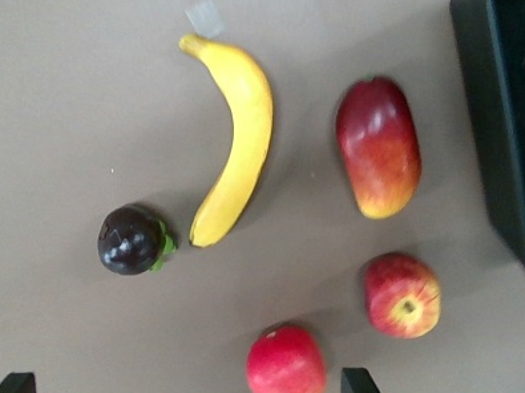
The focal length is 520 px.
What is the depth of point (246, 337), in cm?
53.6
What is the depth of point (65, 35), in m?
0.448
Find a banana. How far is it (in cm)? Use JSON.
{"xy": [239, 78], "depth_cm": 42.2}
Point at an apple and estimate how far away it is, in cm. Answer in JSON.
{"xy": [399, 284], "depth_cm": 44.3}
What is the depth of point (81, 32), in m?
0.446
